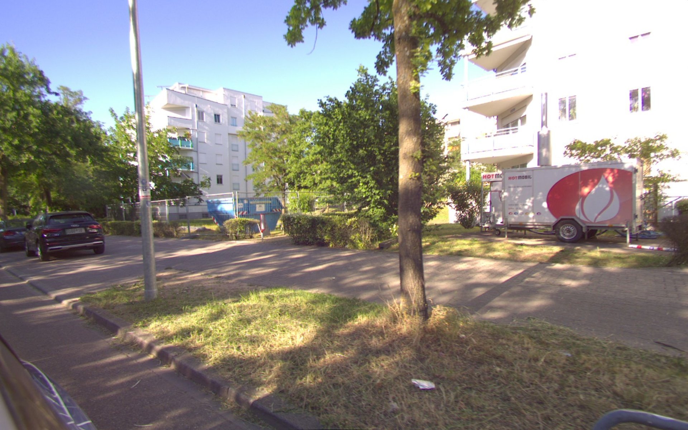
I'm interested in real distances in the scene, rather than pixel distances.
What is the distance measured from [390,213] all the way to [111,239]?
57.2 ft

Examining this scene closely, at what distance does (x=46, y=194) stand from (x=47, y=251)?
3350cm

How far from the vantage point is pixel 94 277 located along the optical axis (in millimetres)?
8496

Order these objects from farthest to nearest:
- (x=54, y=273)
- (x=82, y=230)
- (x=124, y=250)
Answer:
(x=124, y=250) > (x=82, y=230) > (x=54, y=273)

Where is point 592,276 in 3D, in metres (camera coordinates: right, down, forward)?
(4.08, 0.99, 5.75)

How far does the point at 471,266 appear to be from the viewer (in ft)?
23.1

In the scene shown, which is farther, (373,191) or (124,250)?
(124,250)

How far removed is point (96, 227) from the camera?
40.7 ft

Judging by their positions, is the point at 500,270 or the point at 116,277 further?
the point at 116,277

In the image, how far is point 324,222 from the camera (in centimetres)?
1084

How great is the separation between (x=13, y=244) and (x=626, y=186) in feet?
72.6

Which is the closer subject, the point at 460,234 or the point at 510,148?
the point at 460,234

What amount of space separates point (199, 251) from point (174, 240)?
19.2 ft

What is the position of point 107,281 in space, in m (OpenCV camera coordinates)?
(-5.12, 1.46, 7.93)

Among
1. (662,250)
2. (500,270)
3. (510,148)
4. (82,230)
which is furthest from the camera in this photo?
(510,148)

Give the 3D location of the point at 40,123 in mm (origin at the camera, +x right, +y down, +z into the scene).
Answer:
(-16158, -4737, 19379)

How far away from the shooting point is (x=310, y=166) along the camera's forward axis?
106 ft

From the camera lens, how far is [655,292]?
15.6ft

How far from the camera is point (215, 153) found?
49436 millimetres

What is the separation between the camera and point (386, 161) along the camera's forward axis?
11.4 metres

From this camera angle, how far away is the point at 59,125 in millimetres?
23755

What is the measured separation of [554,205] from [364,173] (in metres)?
5.37

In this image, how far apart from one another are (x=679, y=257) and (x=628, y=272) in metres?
2.12
